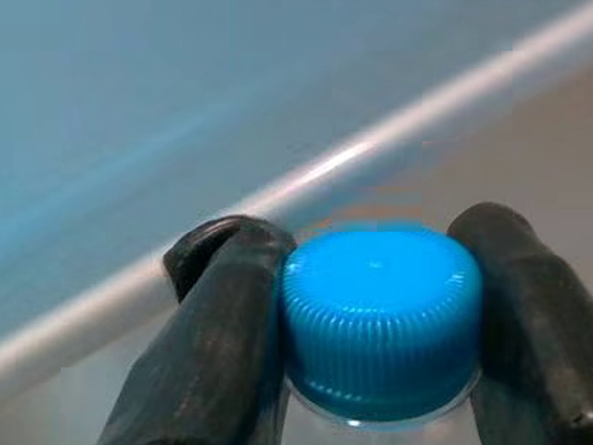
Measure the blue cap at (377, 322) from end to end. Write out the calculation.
Physical size: about 2.6 cm
Edge pixels: (284, 326), (479, 319)
Size in the image = sqrt((479 - 284)^2 + (326 - 319)^2) = 195 px
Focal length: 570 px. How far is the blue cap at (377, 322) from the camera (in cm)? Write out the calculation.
Distance = focal length * physical size / size in the image = 570 * 2.6 / 195 = 7.6 cm
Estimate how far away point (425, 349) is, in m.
0.07
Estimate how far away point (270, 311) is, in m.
0.07
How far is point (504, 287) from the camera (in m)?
0.07
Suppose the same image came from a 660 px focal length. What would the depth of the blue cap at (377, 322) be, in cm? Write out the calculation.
Distance = focal length * physical size / size in the image = 660 * 2.6 / 195 = 8.8 cm
